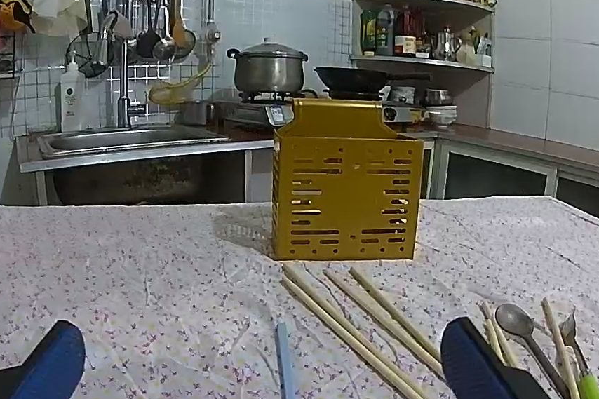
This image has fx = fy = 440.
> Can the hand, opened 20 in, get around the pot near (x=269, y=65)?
yes
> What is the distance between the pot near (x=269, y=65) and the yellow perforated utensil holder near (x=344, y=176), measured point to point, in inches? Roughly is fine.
42 in
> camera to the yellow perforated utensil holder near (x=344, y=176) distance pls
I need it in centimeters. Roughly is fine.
42 cm
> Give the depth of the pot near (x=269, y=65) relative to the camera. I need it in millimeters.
1397 mm
